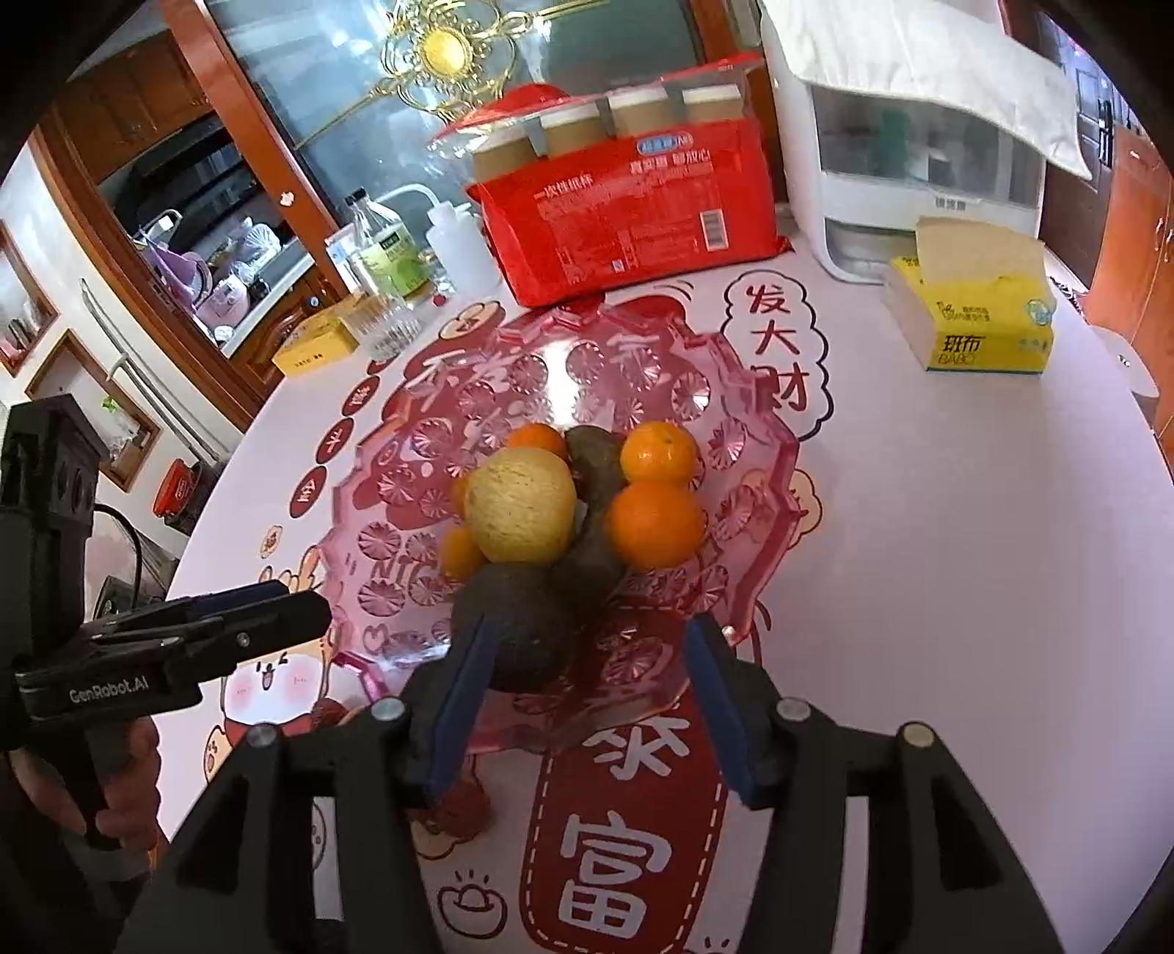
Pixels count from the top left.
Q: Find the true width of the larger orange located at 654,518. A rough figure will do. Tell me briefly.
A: Roughly 5 cm.
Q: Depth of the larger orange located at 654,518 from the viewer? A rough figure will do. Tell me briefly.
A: 20 cm or so.
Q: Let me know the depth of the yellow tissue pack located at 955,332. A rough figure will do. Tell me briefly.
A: It's about 22 cm away.
